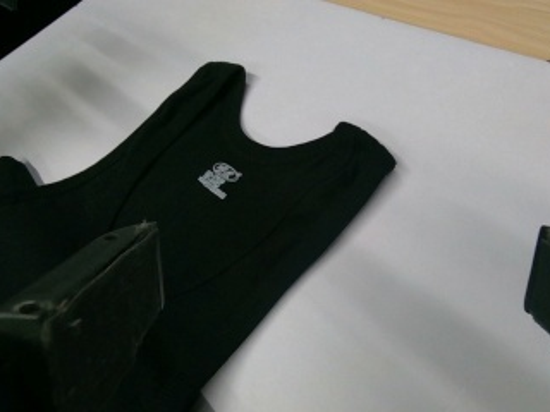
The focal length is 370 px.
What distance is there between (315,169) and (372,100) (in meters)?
0.072

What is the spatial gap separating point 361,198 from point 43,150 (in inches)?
11.94

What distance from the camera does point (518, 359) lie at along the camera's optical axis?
16.1cm

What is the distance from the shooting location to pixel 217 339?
0.688 ft

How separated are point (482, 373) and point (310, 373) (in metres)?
0.081

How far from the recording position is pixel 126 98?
365 millimetres

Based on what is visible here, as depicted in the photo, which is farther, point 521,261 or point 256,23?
point 256,23

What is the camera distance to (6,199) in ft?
1.021

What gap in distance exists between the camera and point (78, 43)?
1.496 ft

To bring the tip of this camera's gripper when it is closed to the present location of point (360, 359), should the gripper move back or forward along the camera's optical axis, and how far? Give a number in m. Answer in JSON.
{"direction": "forward", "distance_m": 0.072}

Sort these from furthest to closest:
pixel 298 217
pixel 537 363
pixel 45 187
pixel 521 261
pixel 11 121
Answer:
pixel 11 121
pixel 45 187
pixel 298 217
pixel 521 261
pixel 537 363

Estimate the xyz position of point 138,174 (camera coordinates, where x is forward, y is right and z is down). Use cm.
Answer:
(30.0, -10.5, -2.5)

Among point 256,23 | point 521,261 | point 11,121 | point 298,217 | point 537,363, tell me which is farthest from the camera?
point 11,121

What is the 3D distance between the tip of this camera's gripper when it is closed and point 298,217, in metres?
0.121

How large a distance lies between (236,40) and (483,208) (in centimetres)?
27.4

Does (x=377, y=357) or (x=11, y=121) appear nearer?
(x=377, y=357)

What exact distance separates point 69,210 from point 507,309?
30.3 centimetres

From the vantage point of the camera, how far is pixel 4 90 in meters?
0.449

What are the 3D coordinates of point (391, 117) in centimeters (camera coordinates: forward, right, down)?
(25.4, 8.1, -6.2)

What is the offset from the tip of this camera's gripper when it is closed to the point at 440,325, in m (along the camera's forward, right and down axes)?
(0.067, 0.064, 0.053)

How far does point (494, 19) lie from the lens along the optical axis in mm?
302

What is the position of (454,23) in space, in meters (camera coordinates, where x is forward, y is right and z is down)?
(0.314, 0.157, -0.161)

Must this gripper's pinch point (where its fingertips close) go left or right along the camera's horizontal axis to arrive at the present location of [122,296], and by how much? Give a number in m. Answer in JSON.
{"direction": "left", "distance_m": 0.047}

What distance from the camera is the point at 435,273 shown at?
0.192 meters

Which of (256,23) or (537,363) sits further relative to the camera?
(256,23)

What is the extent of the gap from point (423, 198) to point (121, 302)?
0.186 m

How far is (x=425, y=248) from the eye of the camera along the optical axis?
0.201 metres
